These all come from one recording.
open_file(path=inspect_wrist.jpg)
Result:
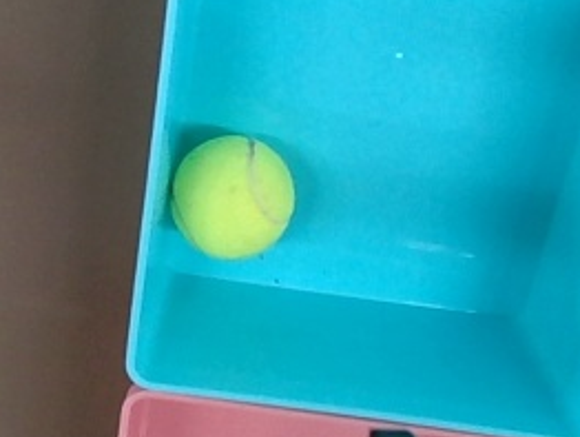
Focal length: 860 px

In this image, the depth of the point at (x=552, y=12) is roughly 46 cm.
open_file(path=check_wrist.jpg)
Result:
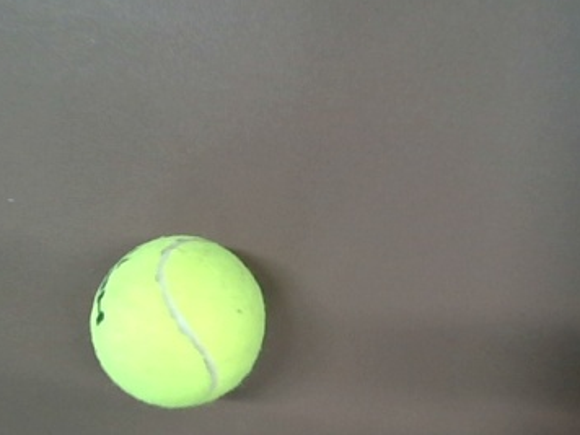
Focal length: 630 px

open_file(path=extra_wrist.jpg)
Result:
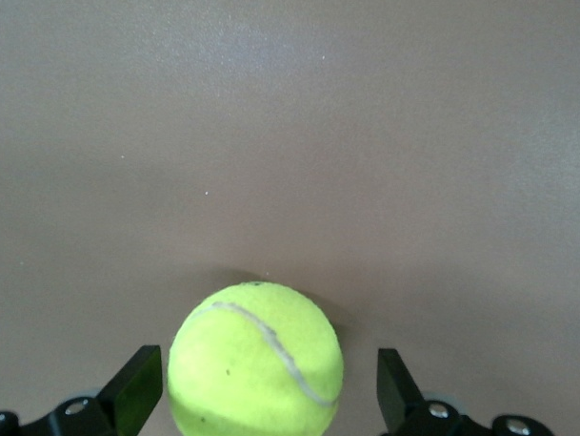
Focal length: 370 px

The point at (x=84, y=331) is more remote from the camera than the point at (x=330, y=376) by 4 cm.
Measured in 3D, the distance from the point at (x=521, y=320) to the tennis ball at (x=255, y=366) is 12 cm.
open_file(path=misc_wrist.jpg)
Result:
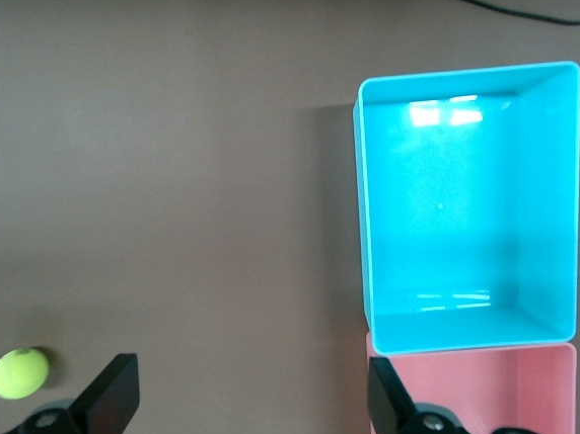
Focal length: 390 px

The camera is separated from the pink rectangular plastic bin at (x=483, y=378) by 56 cm.
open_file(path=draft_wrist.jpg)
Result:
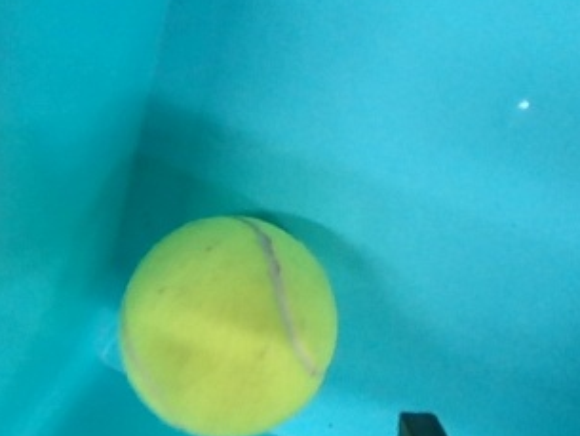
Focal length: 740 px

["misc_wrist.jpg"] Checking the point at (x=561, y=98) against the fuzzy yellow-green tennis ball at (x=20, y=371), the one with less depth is the point at (x=561, y=98).
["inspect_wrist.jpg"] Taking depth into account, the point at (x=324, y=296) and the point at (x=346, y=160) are 9 cm apart.
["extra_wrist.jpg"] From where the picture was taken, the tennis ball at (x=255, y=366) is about 12 cm away.
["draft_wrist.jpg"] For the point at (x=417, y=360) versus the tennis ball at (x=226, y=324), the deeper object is the point at (x=417, y=360).
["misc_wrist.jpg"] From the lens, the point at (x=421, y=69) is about 52 cm away.
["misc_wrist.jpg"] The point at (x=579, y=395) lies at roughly 57 cm from the camera.
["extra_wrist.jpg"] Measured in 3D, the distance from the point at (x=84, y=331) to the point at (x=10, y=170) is 8 cm.
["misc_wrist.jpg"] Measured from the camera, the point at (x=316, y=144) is 53 cm away.
